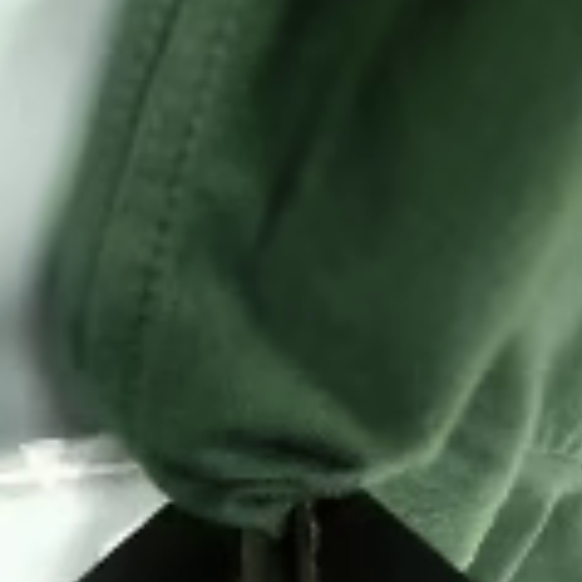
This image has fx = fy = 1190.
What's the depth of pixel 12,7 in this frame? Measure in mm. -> 115 mm
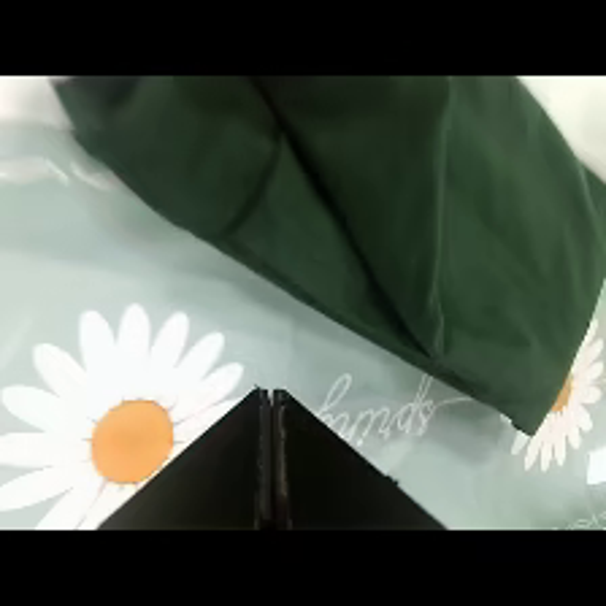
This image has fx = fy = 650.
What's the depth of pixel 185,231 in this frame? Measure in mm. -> 284 mm
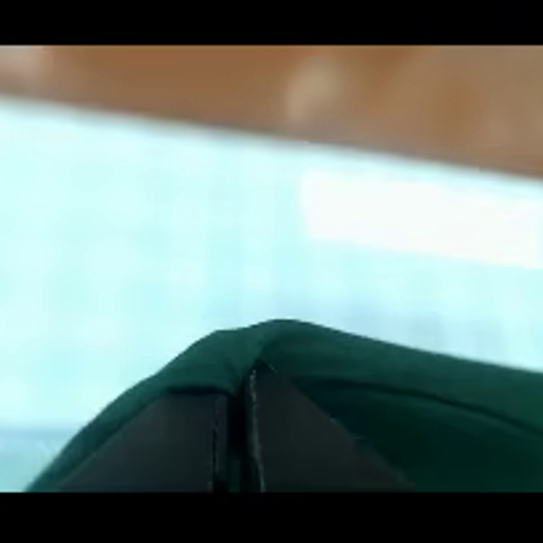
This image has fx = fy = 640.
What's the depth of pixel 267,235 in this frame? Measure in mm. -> 714 mm
